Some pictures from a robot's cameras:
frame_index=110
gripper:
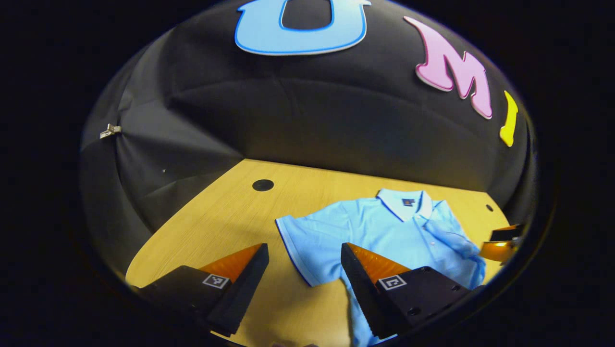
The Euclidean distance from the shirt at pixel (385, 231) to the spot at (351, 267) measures 181 mm.
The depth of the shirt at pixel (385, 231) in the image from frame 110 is 252 mm.
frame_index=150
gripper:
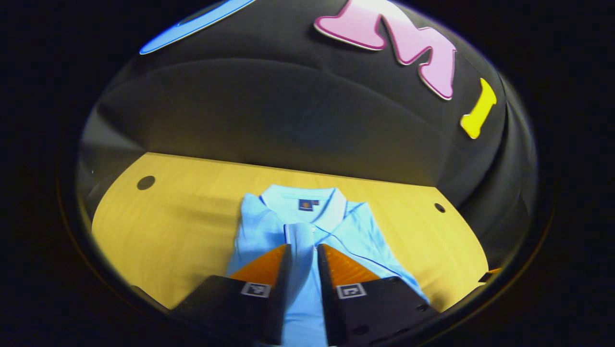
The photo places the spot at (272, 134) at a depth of 268 mm.
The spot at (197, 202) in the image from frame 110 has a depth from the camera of 280 mm.
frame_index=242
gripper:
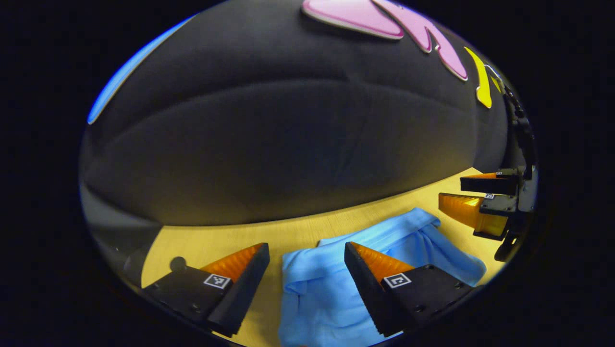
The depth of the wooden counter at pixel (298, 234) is 244 mm.
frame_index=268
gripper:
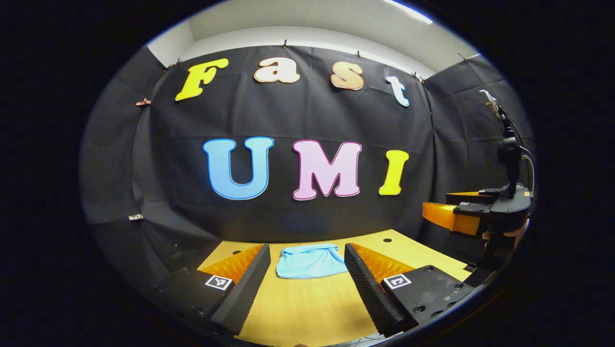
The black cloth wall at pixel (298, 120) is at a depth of 676 mm.
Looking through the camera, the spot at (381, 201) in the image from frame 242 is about 297 mm away.
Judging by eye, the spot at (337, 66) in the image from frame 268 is 673 mm from the camera.
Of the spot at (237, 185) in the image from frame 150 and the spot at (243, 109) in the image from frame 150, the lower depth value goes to the spot at (243, 109) in the image from frame 150.
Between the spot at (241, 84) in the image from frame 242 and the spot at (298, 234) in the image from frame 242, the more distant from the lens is the spot at (298, 234) in the image from frame 242.
